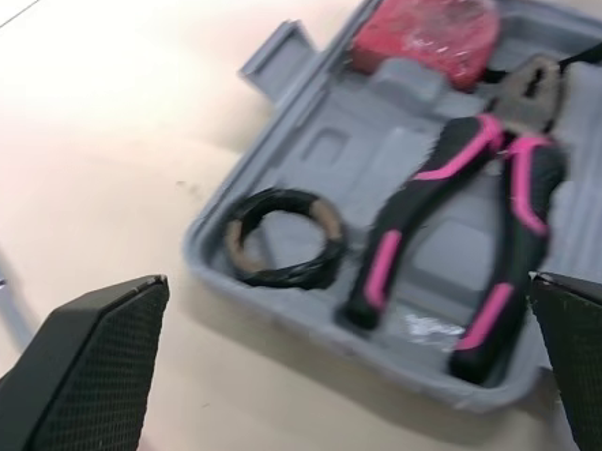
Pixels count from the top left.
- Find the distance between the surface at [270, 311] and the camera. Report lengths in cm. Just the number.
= 17.6
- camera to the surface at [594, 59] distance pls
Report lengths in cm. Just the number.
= 24.6
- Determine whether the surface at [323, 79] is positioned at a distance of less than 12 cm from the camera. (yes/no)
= No.
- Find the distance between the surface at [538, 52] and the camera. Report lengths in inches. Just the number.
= 10.4
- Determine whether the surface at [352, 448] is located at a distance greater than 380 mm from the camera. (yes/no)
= No.
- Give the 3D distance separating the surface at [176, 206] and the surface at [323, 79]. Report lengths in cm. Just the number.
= 8.8
